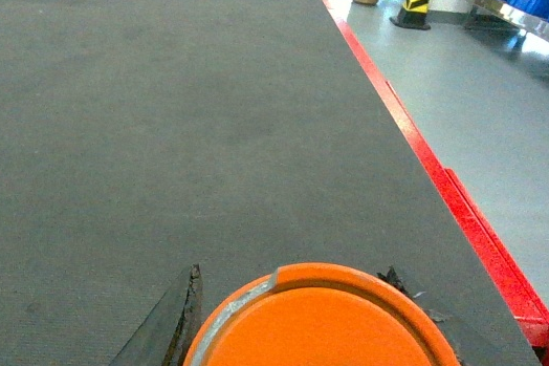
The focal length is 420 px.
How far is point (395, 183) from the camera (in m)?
0.492
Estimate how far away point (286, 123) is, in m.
0.590
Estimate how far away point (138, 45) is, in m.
0.781
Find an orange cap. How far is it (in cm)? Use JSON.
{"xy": [322, 360], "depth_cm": 6.4}
